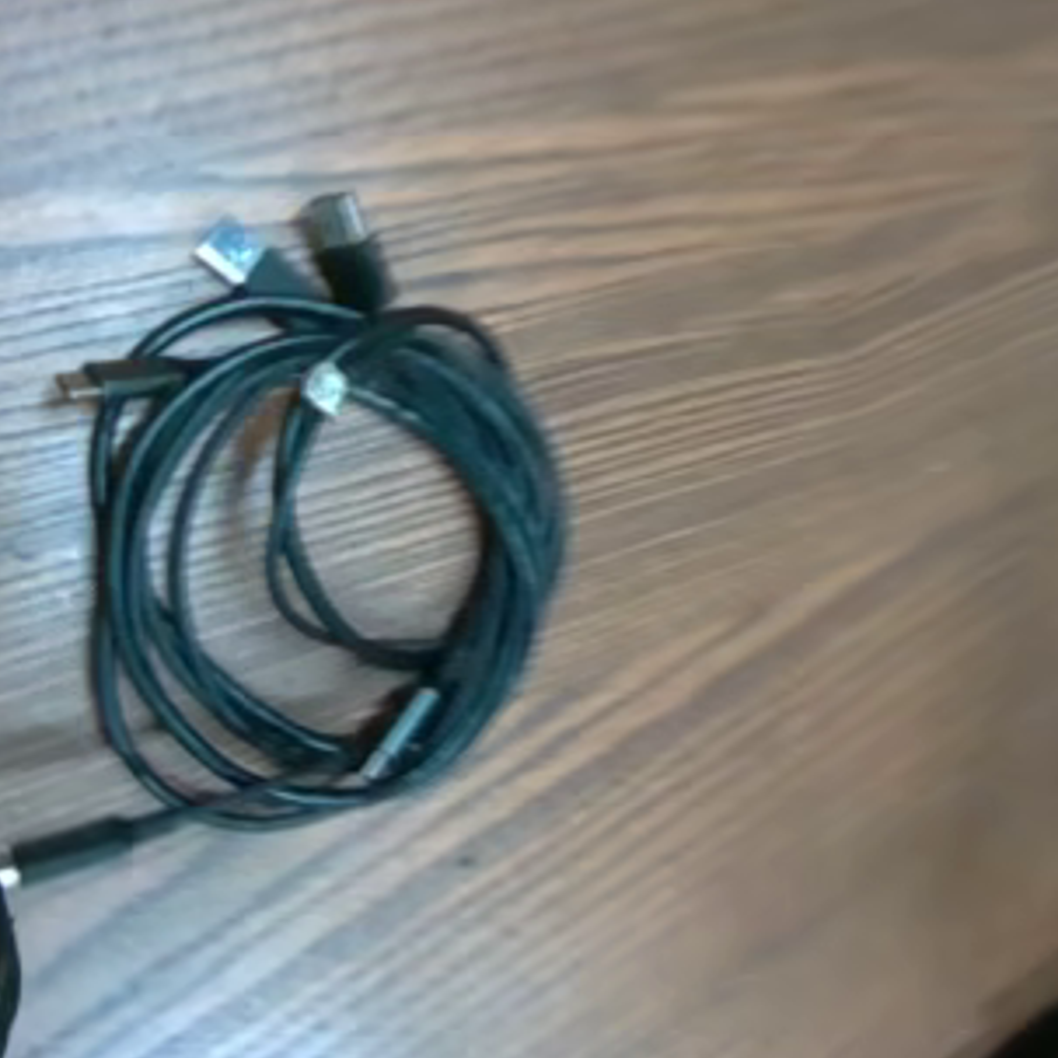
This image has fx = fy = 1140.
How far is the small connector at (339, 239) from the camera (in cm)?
28.9
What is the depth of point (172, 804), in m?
0.28
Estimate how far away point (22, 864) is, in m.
0.27
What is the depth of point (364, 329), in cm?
29.7
